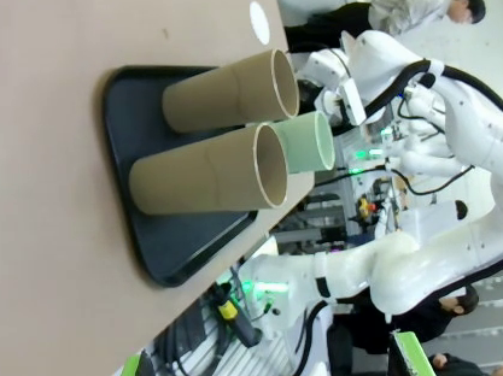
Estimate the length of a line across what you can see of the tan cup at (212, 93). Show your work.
Physical size ≈ 16.9 cm
Edges: (162, 100), (295, 82)
Apparent size = √((295 - 162)² + (100 - 82)²) = 134 px
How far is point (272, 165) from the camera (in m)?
0.47
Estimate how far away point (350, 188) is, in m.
2.24
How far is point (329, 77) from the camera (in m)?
0.70
